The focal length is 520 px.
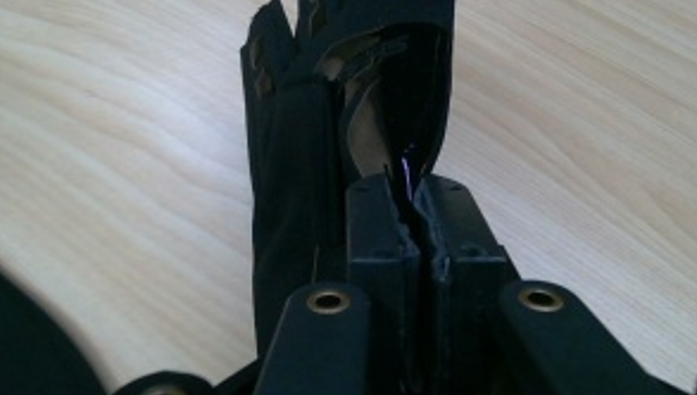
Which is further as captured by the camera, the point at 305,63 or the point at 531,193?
the point at 531,193

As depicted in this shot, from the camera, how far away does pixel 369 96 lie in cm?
12.0

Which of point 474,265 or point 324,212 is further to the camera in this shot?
point 324,212

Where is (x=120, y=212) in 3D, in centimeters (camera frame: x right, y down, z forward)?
(-9.7, 0.6, 22.1)

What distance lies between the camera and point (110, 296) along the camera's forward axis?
205mm

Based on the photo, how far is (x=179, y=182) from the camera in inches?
9.08

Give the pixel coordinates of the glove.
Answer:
(369, 51)

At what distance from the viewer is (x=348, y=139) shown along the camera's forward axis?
116 millimetres

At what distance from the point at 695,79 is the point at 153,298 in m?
0.304

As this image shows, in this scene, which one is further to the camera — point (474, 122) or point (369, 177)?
point (474, 122)

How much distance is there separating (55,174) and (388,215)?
192mm

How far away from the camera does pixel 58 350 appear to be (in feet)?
0.627

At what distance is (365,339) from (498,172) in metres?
0.197

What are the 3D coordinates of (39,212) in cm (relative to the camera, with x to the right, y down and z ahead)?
(-12.9, 0.6, 21.9)

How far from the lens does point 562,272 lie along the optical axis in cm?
22.5

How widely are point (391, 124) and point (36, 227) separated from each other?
170 millimetres

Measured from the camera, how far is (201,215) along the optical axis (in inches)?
8.82

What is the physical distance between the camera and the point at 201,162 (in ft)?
0.773
